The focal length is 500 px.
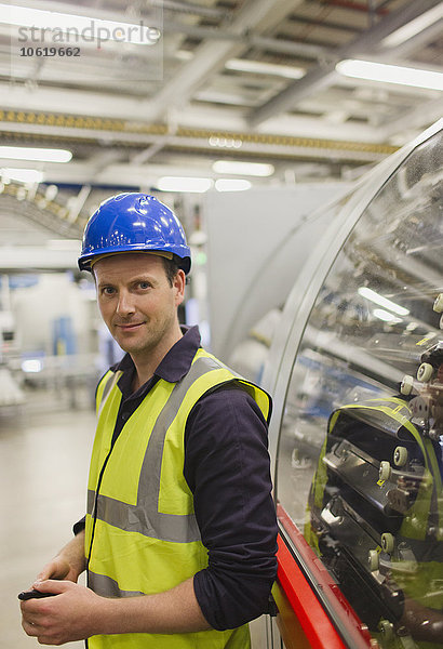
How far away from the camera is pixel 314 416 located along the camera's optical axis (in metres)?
1.61

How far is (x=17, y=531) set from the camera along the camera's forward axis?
361 centimetres

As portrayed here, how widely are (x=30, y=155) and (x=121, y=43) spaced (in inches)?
61.4

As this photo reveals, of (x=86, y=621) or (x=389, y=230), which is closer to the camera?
(x=86, y=621)

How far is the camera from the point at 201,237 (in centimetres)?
413

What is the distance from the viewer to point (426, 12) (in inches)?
122

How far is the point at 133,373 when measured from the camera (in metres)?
1.28

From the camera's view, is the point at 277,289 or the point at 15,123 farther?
the point at 15,123

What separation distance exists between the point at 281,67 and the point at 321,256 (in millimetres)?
3892

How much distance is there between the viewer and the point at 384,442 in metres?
1.09

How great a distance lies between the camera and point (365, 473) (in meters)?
1.13

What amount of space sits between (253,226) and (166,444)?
6.81 feet

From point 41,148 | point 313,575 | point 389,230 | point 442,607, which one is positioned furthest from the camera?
point 41,148

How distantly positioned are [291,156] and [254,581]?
17.1 feet

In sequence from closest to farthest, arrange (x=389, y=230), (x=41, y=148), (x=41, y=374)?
1. (x=389, y=230)
2. (x=41, y=148)
3. (x=41, y=374)

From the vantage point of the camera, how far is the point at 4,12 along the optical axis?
2514 mm

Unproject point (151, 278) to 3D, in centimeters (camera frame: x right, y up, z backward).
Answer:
(-15, 10, -110)

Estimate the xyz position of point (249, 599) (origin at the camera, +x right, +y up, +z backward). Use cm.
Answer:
(5, -50, -91)

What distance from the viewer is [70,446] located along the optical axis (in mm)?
5641

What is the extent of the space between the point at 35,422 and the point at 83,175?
139 inches

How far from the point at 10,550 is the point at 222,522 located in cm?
304

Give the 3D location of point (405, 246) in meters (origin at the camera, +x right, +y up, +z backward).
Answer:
(0.47, 0.20, -1.28)

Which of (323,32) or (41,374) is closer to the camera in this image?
(323,32)
